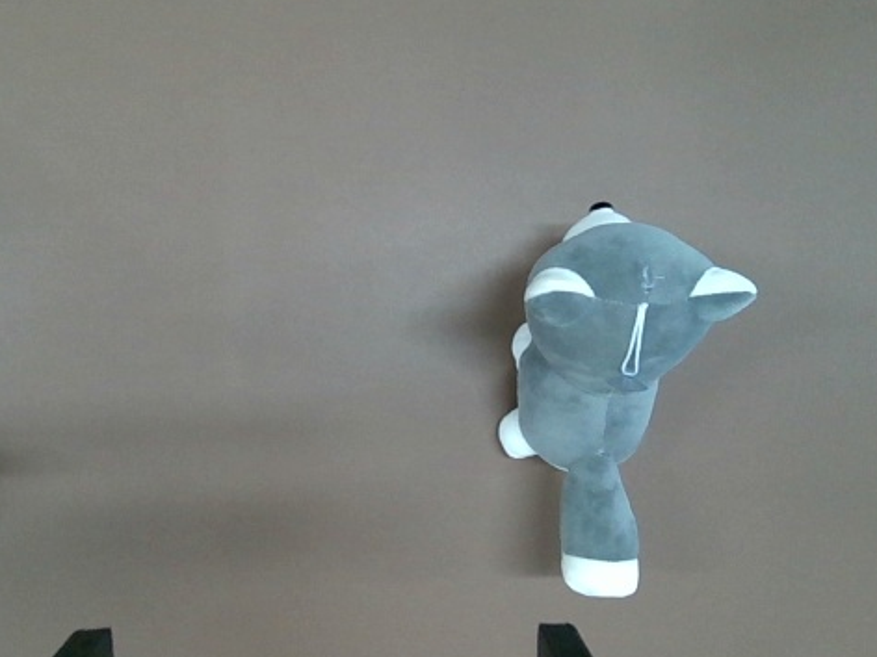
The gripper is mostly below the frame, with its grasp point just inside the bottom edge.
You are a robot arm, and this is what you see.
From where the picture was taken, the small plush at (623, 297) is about 433 millimeters away.
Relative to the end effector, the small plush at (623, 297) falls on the right.
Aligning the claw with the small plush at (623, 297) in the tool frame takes 164 millimeters to the right and 75 millimeters up.
